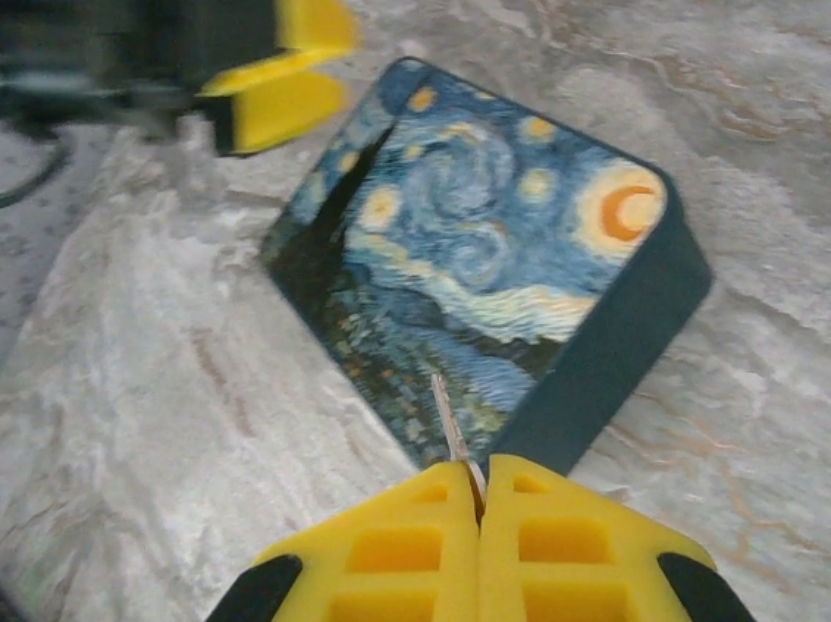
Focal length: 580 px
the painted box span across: 0.126 m
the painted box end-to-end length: 0.180 m
